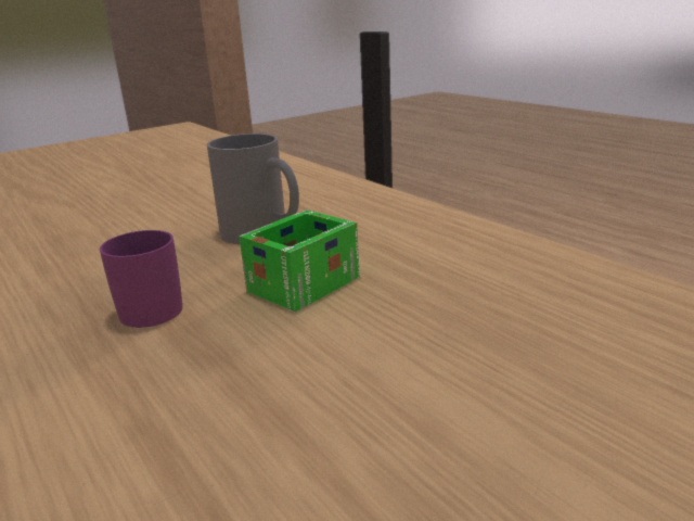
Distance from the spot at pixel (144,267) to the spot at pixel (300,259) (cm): 12.4
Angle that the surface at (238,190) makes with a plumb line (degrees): 0
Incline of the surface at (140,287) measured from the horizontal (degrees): 88
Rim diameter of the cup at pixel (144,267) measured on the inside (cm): 5.5
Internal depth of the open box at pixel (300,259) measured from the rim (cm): 4.6
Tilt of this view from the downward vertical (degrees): 66
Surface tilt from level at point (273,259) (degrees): 90
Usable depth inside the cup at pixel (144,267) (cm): 5.9
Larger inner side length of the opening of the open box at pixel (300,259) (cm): 6.7
